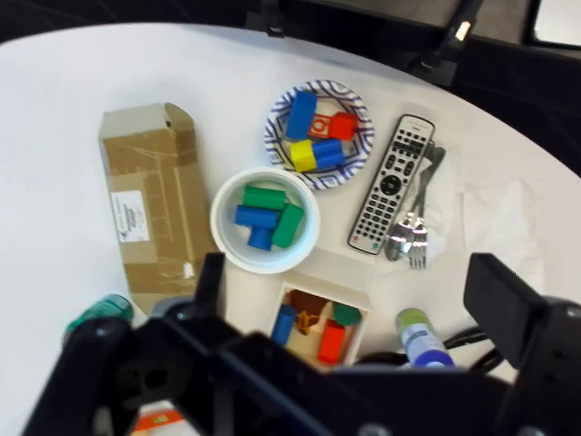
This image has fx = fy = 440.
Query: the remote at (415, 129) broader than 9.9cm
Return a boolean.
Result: False
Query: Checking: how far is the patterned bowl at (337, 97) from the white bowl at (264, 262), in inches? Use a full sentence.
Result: The 3D distance between the patterned bowl at (337, 97) and the white bowl at (264, 262) comes to 10.1in.
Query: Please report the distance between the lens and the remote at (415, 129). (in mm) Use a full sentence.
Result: The distance from the camera to the remote at (415, 129) is 627mm.
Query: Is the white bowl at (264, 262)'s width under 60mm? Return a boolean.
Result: False
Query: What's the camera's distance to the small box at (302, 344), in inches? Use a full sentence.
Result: The small box at (302, 344) is at a depth of 28.3in.
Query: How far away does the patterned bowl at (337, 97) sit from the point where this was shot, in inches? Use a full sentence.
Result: The patterned bowl at (337, 97) sits 24.8in from the camera.
